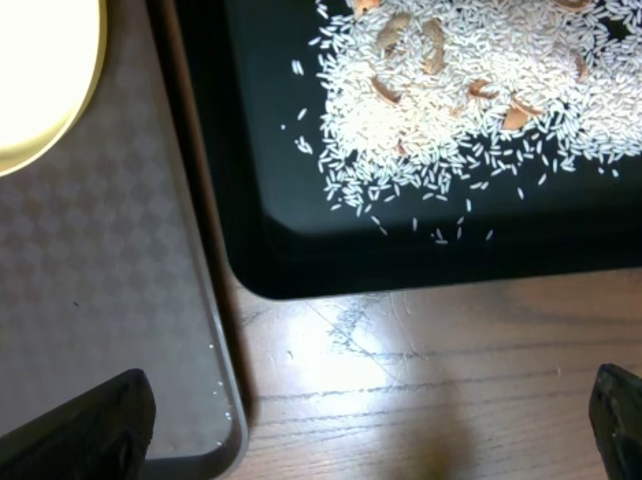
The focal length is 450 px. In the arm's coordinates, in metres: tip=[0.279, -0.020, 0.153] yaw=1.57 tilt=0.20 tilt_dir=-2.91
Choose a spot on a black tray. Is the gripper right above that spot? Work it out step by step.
Black tray: at (600, 223)
Going straight down, the gripper lands at: (377, 237)
Gap right in the image: about 0.123 m
Gap up in the image: about 0.010 m
Image right, in the arm's axes = (cos(yaw), sin(yaw)) = (cos(1.57), sin(1.57)) = (0.001, 1.000)
Image up, in the arm's axes = (-sin(yaw), cos(yaw)) = (-1.000, 0.001)
Move = gap right * image right + gap up * image up = 0.123 * (0.001, 1.000) + 0.010 * (-1.000, 0.001) = (-0.010, 0.123) m
New position = tip + move = (0.279, -0.020) + (-0.010, 0.123) = (0.269, 0.103) m
Length of the move = sqrt((-0.010)^2 + 0.123^2) = 0.123 m
Lined up (within 0.02 m)? 0.123 >= 0.02, so no
